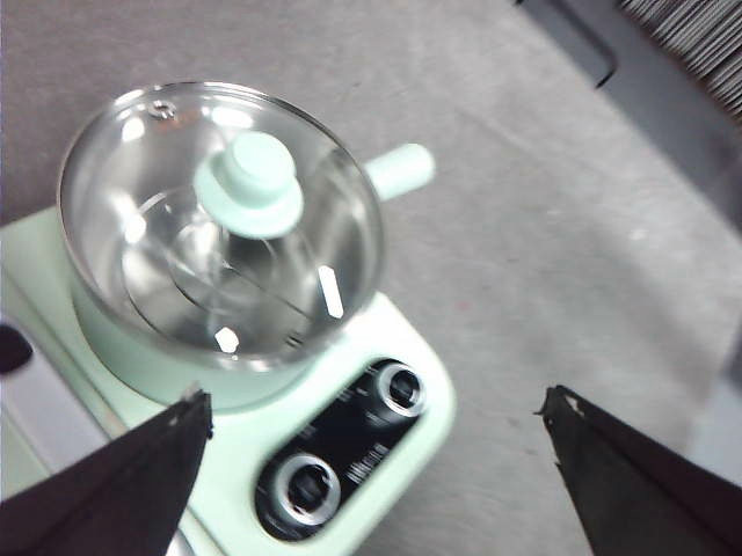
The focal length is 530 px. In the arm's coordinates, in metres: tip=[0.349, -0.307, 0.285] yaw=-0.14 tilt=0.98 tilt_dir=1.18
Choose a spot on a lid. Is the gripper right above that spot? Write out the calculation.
Lid: at (223, 220)
Going straight down, the gripper lands at: (252, 528)
Error right in the picture ≈ -0.044 m
Error up in the picture ≈ 0.109 m
Picture right, in the arm's axes = (cos(yaw), sin(yaw)) = (cos(-0.14), sin(-0.14)) = (0.990, -0.140)
Picture up, in the arm's axes = (-sin(yaw), cos(yaw)) = (0.140, 0.990)
Move = error right × picture right + error up × picture up = -0.044 × (0.990, -0.140) + 0.109 × (0.140, 0.990) = (-0.028, 0.114) m
Target = tip + move = (0.349, -0.307) + (-0.028, 0.114) = (0.321, -0.193) m
Distance to move = √((-0.028)² + 0.114²) = 0.117 m
Lined up (within 0.02 m)? 0.117 ≥ 0.02, so no
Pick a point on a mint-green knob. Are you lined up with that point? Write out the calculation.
Mint-green knob: at (248, 190)
Going straight down, the gripper lands at: (252, 528)
Error right in the picture ≈ -0.036 m
Error up in the picture ≈ 0.117 m
Picture right, in the arm's axes = (cos(yaw), sin(yaw)) = (cos(-0.14), sin(-0.14)) = (0.990, -0.140)
Picture up, in the arm's axes = (-sin(yaw), cos(yaw)) = (0.140, 0.990)
Move = error right × picture right + error up × picture up = -0.036 × (0.990, -0.140) + 0.117 × (0.140, 0.990) = (-0.019, 0.121) m
Target = tip + move = (0.349, -0.307) + (-0.019, 0.121) = (0.330, -0.186) m
Distance to move = √((-0.019)² + 0.121²) = 0.122 m
Lined up (within 0.02 m)? 0.122 ≥ 0.02, so no
